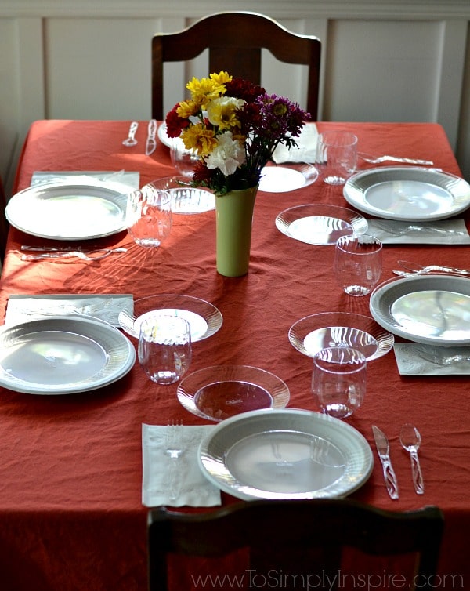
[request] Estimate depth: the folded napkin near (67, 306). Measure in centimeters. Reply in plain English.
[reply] Along the camera's viewing axis, the folded napkin near (67, 306) is 234.6 centimeters out.
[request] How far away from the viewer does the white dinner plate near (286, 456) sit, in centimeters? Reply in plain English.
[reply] The z-distance from the camera to the white dinner plate near (286, 456) is 196.6 centimeters.
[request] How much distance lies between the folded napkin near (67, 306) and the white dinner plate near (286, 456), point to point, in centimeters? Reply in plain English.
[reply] The folded napkin near (67, 306) and the white dinner plate near (286, 456) are 57.9 centimeters apart.
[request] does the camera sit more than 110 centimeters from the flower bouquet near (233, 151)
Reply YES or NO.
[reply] YES
